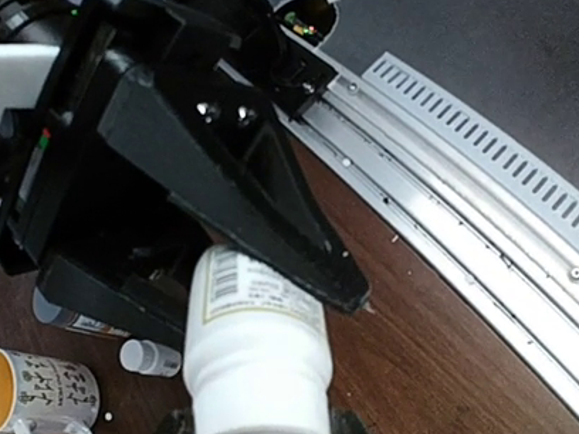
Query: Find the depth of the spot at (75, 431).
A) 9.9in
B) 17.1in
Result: B
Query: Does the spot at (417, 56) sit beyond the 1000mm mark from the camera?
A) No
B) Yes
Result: A
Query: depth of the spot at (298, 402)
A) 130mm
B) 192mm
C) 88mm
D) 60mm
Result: C
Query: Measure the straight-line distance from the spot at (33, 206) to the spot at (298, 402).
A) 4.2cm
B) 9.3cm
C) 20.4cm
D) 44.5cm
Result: B
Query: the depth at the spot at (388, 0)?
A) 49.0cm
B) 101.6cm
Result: A
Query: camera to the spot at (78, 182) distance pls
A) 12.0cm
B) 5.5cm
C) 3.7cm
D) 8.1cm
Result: A
